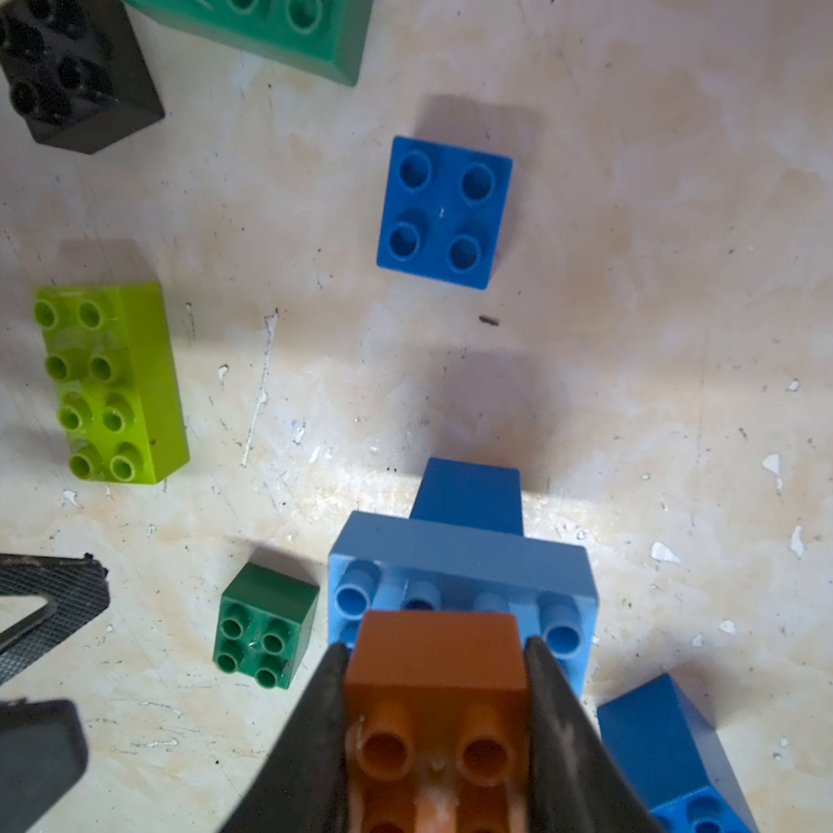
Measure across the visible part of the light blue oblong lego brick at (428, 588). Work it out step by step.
Physical size ≈ 6.4 cm
Edges: (329, 568), (595, 624)
Size in the image = sqrt((595 - 329)^2 + (624 - 568)^2) = 272 px
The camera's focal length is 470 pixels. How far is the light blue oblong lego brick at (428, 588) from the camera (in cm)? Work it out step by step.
Distance = focal length * physical size / size in the image = 470 * 6.4 / 272 = 11.1 cm
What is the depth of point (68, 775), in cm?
9.3
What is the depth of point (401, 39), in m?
0.132
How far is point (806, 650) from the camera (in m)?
0.163
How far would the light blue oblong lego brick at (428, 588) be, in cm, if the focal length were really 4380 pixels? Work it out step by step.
Distance = focal length * physical size / size in the image = 4380 * 6.4 / 272 = 103.1 cm
